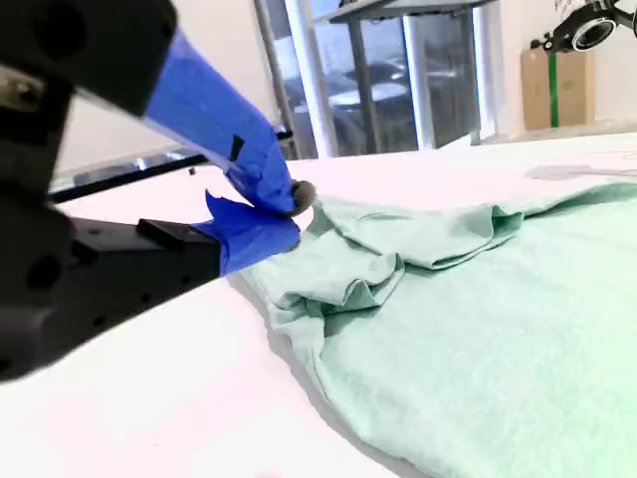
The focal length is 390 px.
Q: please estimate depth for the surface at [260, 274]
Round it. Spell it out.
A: twenty-one centimetres
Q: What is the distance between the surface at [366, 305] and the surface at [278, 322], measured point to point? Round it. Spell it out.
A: four centimetres
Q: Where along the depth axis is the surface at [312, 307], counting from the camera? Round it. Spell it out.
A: seventeen centimetres
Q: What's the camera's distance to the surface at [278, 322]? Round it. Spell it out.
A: seventeen centimetres
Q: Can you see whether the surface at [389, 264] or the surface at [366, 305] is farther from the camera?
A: the surface at [389, 264]
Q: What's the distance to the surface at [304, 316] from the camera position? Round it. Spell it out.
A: seventeen centimetres
